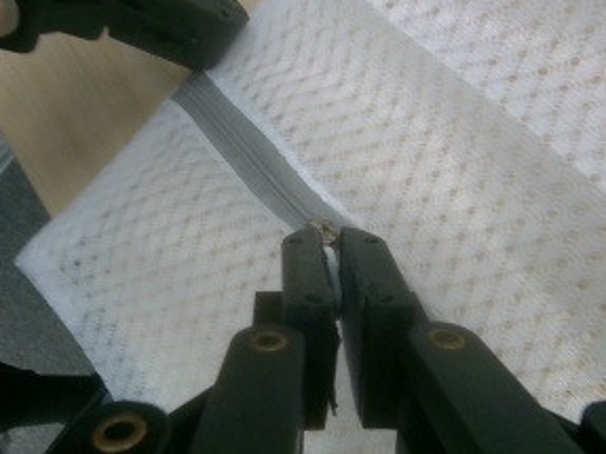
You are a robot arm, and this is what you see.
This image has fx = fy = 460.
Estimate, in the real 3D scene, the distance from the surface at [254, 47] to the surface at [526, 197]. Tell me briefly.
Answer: Approximately 0.103 m.
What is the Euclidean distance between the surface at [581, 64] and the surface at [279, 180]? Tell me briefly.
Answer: About 0.093 m, straight-line.
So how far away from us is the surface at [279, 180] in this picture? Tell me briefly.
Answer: Around 0.153 m.
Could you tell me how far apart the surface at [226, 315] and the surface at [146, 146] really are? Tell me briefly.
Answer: 0.070 m or so.
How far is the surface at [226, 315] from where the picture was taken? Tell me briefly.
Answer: It's 0.150 m away.
